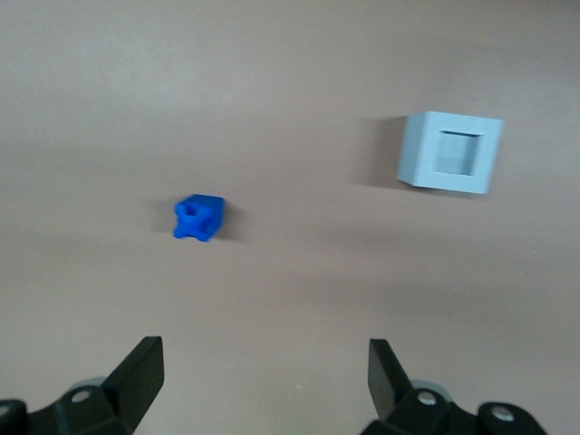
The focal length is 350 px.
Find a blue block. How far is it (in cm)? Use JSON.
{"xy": [449, 149], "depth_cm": 43.3}
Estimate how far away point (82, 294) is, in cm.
54.9
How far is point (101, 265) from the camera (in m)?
0.539
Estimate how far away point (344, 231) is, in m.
0.527
